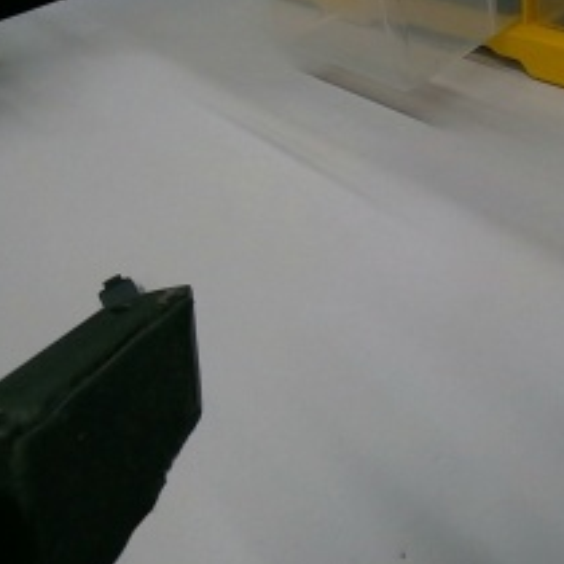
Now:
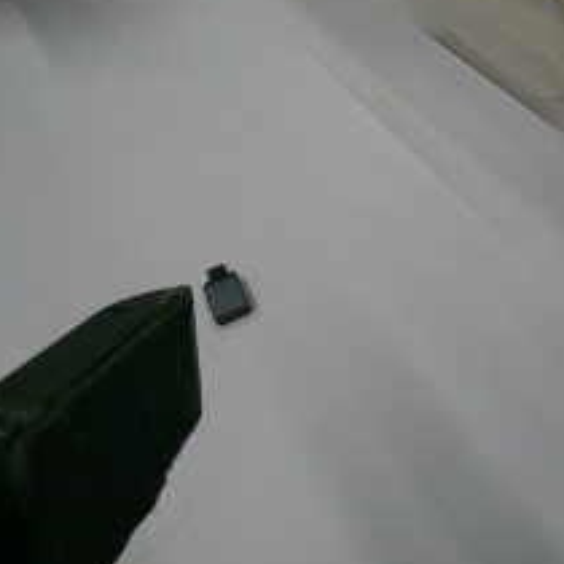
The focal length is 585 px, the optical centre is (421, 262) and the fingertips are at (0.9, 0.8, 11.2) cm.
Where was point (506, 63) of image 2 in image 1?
[366, 72]
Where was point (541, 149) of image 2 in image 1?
[412, 140]
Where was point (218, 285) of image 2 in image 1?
[113, 291]
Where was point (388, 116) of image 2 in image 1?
[274, 139]
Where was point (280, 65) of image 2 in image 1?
[174, 116]
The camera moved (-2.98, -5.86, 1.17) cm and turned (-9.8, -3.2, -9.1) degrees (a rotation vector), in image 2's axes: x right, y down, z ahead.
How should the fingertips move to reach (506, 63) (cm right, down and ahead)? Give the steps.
Match in image 1: (366, 72)
Lens distortion: small
With the camera's turn undone = (366, 72) rotated by (9.8, 3.2, 9.1) degrees = (437, -50)
Disparity in y = -50 - 63 = -113 px
Pixels from centre = -50 - 262 = -312 px
Depth = (focal length * move down - pixels from centre * move ahead) / disparity = (585 * (-5.86) - (-312) * 1.17) / (-113) = (-3428.1 - (-365.04)) / (-113) = -3063.06 / (-113) = 27.1 cm
Right of the camera = (x - centre x) * depth / focal length = (506 - 421) * 27.1 / 585 = 3.9 cm
Down from the camera = (y - centre y) * depth / focal length = (63 - 262) * 27.1 / 585 = -9.2 cm
Offset = (right, down, depth) - fingertips = (3.9, -9.2, 27.1) - (0.9, 0.8, 11.2) = (3.0, -10.0, 15.9) cm
Is that point where the fingertips would close? no
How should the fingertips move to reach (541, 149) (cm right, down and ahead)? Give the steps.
Match in image 1: (412, 140)
Lens distortion: small
With the camera's turn undone = (412, 140) rotated by (9.8, 3.2, 9.1) degrees = (474, 34)
Disparity in y = 34 - 149 = -115 px
Pixels from centre = 34 - 262 = -228 px
Depth = (focal length * move down - pixels from centre * move ahead) / disparity = (585 * (-5.86) - (-228) * 1.17) / (-115) = (-3428.1 - (-266.76)) / (-115) = -3161.34 / (-115) = 27.5 cm
Right of the camera = (x - centre x) * depth / focal length = (541 - 421) * 27.5 / 585 = 5.6 cm
Down from the camera = (y - centre y) * depth / focal length = (149 - 262) * 27.5 / 585 = -5.3 cm
Offset = (right, down, depth) - fingertips = (5.6, -5.3, 27.5) - (0.9, 0.8, 11.2) = (4.7, -6.1, 16.3) cm
Is that point where the fingertips would close? no
